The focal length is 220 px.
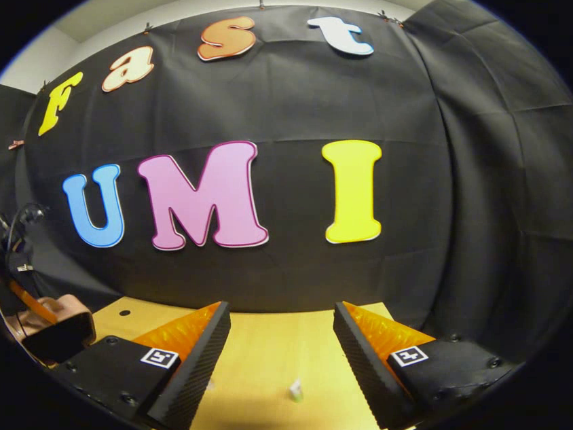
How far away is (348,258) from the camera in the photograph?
607 millimetres

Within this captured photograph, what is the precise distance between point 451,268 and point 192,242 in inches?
34.39

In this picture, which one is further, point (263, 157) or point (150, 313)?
point (150, 313)

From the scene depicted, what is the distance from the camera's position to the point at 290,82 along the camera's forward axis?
506 millimetres

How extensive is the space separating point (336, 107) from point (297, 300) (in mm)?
666

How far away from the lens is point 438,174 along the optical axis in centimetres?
56.9

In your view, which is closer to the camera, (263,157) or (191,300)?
(263,157)

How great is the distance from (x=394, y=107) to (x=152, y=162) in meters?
0.75

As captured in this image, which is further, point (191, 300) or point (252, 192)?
point (191, 300)

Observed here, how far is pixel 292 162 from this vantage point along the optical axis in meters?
0.55

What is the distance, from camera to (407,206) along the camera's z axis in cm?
58.3

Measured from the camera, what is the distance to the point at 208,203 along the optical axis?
0.56 metres

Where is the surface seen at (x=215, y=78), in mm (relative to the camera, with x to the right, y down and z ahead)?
(-203, -452, 492)

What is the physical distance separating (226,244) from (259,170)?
248 millimetres

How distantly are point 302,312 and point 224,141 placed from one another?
2.144 ft

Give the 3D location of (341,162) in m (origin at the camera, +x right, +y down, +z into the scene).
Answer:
(0.148, -0.159, 0.549)

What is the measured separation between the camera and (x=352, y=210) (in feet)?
1.89

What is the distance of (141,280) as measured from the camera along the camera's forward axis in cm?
63.7

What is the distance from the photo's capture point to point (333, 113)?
527 millimetres

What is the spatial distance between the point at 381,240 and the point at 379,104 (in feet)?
1.51

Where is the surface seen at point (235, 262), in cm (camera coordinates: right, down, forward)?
(-14.5, 15.7, 60.3)
